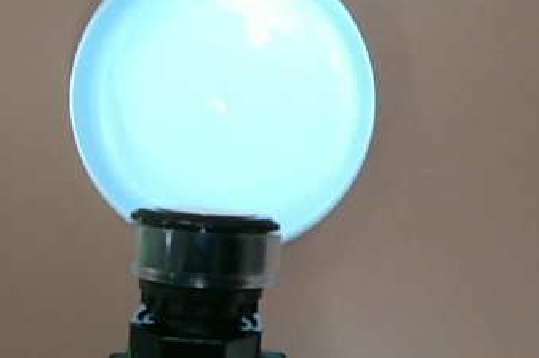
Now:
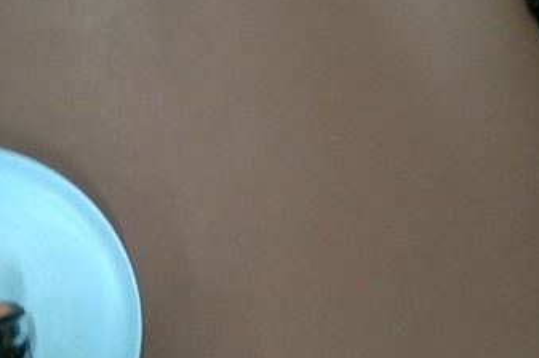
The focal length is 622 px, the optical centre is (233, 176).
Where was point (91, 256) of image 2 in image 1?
[328, 47]
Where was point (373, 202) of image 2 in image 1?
out of view
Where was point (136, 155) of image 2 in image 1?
out of view
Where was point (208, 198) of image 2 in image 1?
[428, 1]
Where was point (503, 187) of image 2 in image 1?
out of view
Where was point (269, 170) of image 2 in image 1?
out of view
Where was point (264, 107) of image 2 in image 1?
out of view
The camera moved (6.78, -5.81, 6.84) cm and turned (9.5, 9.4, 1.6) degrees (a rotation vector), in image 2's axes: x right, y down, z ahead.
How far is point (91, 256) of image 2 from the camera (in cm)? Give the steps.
Same point in image 1: (328, 47)
Lens distortion: small
With the camera's turn undone = (328, 47) rotated by (-9.5, -9.4, -1.6) degrees = (222, 152)
Disparity in x = 222 - 91 = 131 px
Pixels from centre = 222 - 233 = -11 px
Depth = (focal length * move right - pixels from centre * move ahead) / disparity = (622 * 6.78 - (-11) * 6.84) / 131 = (4217.16 - (-75.24)) / 131 = 4292.4 / 131 = 32.8 cm
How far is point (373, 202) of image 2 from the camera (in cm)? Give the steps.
Same point in image 1: out of view, so can't triangulate
Depth ~ 36.1 cm
